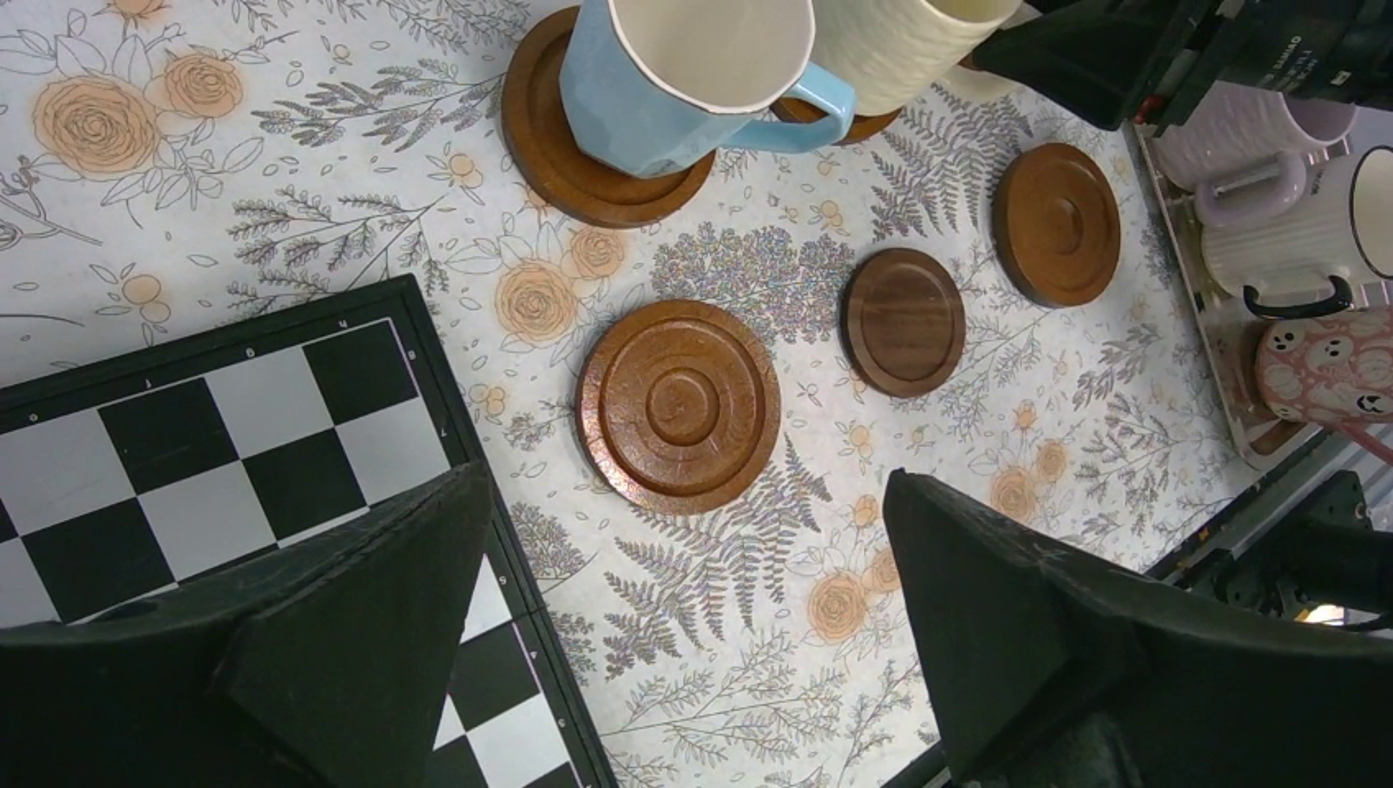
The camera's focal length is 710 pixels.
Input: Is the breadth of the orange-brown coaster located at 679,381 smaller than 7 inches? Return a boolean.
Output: True
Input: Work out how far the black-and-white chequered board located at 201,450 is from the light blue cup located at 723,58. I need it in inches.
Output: It's about 10.3 inches.
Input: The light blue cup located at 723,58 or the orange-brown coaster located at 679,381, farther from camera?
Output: The orange-brown coaster, by depth.
